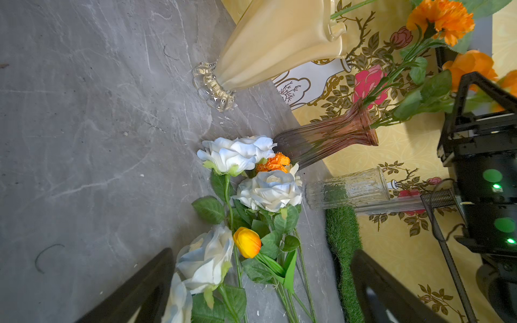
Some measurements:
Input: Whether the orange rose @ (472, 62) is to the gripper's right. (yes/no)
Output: Yes.
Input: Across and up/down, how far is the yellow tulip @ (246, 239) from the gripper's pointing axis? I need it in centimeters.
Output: 1.9 cm to the left / 12.6 cm down.
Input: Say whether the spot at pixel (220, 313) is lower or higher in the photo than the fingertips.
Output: Lower.
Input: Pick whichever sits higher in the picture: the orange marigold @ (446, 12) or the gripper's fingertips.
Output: The orange marigold @ (446, 12).
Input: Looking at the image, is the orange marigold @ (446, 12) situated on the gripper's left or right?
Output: Right.
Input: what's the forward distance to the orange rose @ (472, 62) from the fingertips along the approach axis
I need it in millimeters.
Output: 267 mm.
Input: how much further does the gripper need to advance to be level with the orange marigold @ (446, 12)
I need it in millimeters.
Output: 220 mm.
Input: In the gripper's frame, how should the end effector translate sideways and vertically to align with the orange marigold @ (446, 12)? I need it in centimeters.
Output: 23.8 cm to the right / 13.8 cm up.
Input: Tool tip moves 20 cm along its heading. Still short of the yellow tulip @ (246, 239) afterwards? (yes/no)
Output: No.
